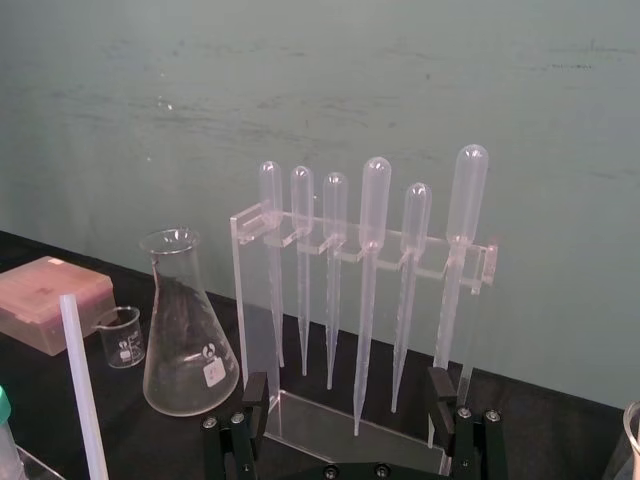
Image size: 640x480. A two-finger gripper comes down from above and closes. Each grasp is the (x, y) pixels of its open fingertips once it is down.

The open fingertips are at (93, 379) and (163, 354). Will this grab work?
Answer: No

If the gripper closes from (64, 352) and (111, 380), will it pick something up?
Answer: No

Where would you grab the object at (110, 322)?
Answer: [[89, 353], [155, 332]]

